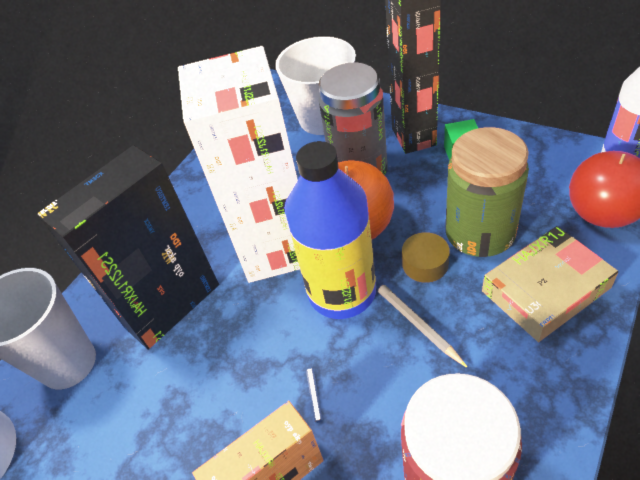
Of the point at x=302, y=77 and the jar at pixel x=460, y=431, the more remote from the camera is the point at x=302, y=77.
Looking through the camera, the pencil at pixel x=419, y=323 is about 50.8 centimeters away.
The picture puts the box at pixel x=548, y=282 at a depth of 49.6 centimeters.
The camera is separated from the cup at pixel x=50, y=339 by 46.8 centimeters.
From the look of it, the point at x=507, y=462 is 34.3 centimeters from the camera.
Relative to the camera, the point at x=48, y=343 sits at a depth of 46.8 centimeters.
